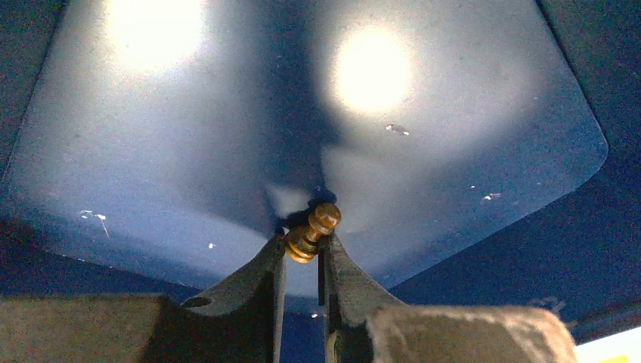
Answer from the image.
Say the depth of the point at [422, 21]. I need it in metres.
0.084 metres

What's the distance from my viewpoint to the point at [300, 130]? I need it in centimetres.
10.5 centimetres

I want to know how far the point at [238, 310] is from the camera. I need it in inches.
2.5 inches

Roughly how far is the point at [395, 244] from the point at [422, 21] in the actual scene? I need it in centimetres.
10.7 centimetres

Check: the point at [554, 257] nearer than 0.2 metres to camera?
Yep

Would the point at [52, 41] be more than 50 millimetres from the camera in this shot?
Yep

